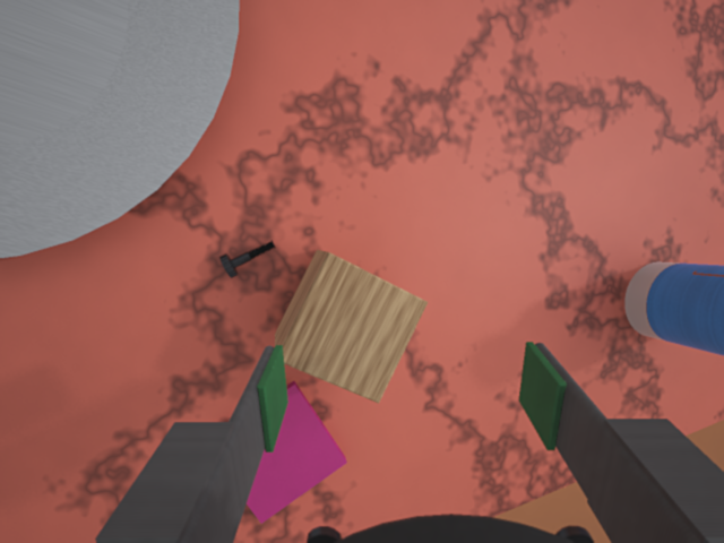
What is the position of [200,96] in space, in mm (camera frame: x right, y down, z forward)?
(-73, -79, 176)

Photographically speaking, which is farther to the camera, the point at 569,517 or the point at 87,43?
the point at 569,517

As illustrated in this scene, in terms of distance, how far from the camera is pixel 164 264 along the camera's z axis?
0.193 m

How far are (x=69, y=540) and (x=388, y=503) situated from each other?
6.47 inches

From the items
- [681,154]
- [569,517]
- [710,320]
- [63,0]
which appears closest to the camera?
[63,0]

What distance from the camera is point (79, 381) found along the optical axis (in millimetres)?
189

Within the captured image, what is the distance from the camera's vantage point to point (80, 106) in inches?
6.98

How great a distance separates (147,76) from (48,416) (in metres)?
0.167

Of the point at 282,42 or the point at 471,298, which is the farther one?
the point at 471,298

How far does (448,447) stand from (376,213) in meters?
0.146

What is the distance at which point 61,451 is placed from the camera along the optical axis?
19.0cm

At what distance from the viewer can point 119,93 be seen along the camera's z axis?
0.583 ft

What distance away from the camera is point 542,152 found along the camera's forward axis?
0.765ft

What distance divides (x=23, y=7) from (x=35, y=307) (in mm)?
132

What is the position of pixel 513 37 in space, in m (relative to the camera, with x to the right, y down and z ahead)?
(0.087, -0.134, 0.224)

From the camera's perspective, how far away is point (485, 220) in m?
0.229

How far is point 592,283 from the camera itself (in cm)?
24.7
